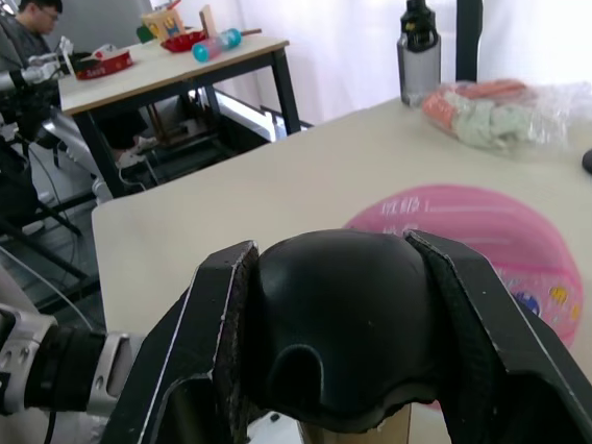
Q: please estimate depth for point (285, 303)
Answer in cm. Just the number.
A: 7.1
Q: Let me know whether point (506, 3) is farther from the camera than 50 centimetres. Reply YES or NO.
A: YES
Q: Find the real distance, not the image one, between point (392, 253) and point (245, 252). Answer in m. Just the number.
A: 0.029
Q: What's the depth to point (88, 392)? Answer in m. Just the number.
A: 0.288
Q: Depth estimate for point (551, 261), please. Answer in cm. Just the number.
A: 26.7
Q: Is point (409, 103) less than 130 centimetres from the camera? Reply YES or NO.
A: YES
